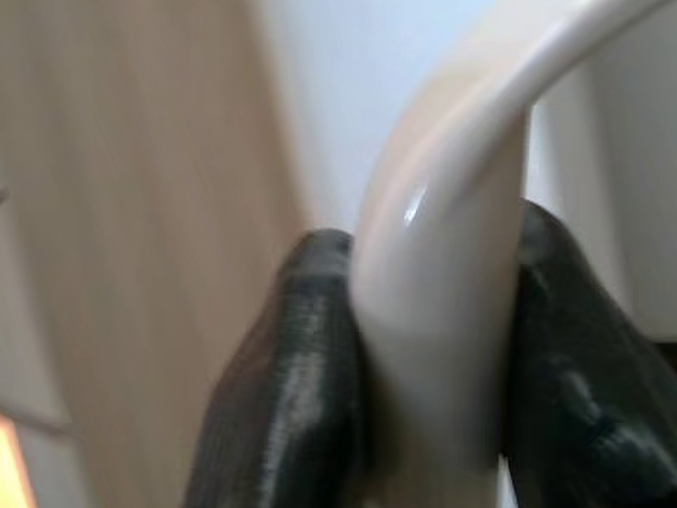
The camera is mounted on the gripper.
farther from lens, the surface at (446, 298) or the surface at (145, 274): The surface at (145, 274).
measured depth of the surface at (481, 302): 6.1 cm.
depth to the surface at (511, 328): 6.6 cm.
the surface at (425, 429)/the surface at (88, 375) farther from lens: The surface at (88, 375).
